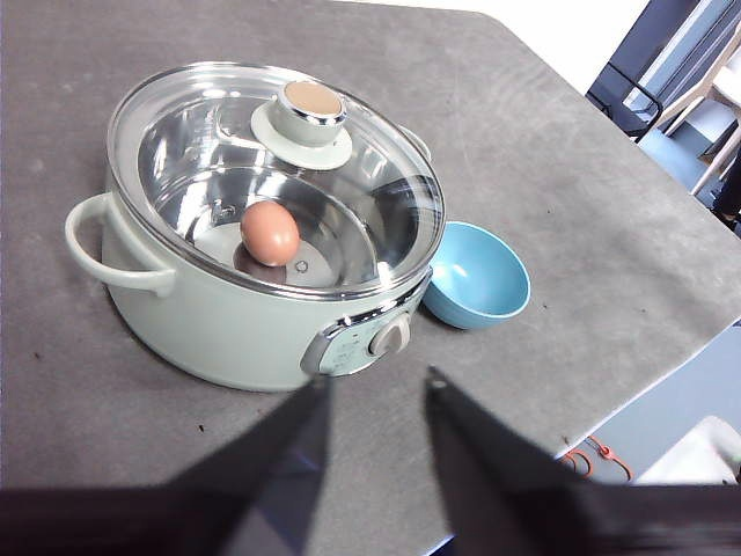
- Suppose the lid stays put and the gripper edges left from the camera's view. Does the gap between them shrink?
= yes
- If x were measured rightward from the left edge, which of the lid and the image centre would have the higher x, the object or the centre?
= the centre
